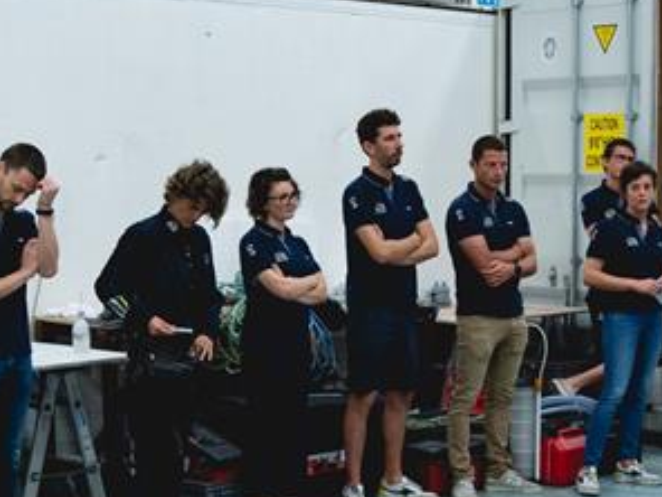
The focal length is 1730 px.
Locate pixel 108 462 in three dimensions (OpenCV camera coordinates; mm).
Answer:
(-1035, 999, 8152)

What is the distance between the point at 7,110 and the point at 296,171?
182 cm

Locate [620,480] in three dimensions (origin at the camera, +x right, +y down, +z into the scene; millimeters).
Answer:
(1482, 1184, 8753)

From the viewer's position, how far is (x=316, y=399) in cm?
817

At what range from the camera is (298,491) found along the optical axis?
7.95m

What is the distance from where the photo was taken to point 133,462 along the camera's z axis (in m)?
7.75

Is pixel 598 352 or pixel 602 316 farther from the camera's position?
pixel 598 352

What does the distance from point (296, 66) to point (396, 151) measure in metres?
2.02

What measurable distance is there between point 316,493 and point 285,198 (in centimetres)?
155

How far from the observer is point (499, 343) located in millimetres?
8247

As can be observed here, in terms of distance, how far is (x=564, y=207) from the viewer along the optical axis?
10.5 meters

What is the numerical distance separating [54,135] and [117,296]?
65.9 inches

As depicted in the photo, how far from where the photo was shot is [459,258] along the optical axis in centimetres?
813

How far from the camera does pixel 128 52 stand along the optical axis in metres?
8.91

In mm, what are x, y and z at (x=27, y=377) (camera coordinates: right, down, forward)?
(-1126, 483, 6561)

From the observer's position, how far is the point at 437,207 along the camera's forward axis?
10.4m

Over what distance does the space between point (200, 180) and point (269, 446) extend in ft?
4.16

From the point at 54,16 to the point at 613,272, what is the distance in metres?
2.98

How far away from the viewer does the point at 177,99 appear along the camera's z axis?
914cm
